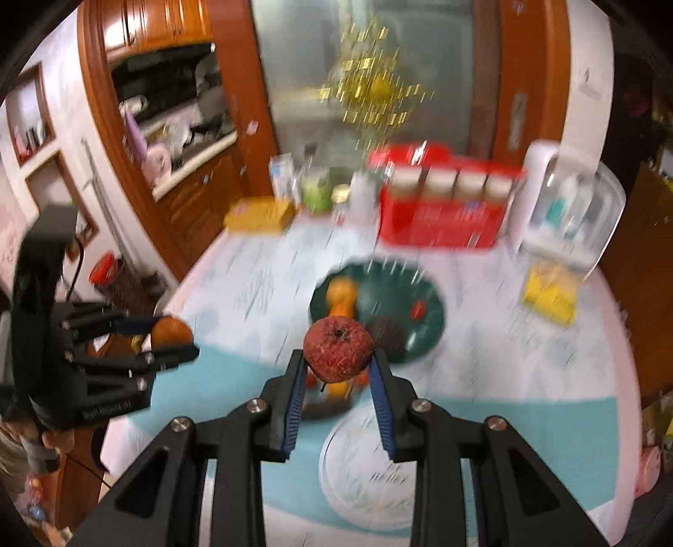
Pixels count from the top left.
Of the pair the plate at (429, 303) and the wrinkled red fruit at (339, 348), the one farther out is the plate.
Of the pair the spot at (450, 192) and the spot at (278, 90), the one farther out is the spot at (278, 90).
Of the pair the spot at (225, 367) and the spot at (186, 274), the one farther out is the spot at (186, 274).
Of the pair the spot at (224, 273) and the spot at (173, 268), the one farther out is the spot at (173, 268).
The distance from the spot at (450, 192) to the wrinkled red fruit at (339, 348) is 43.9cm.
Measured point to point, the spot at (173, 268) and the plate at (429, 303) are 138.2cm apart.
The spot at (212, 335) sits 46.1cm from the camera.
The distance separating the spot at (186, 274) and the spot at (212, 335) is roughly 109.8cm.
